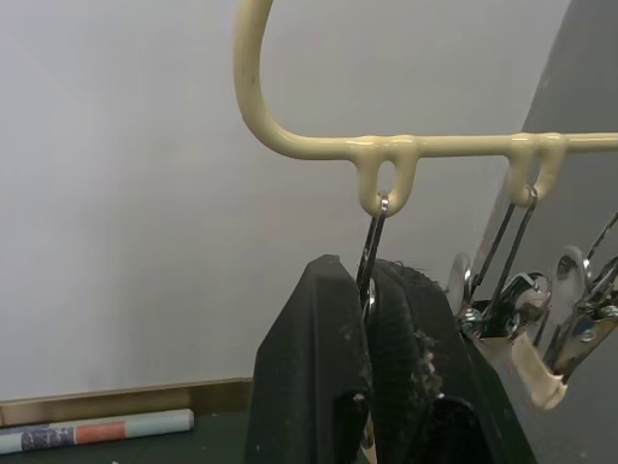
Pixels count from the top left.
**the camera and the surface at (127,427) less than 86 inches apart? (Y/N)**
Y.

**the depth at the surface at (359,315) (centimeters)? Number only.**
7.4

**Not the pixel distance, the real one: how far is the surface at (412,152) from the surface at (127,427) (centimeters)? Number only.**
103.6

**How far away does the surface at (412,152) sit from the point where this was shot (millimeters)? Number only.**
106

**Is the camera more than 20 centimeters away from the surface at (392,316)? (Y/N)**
N.

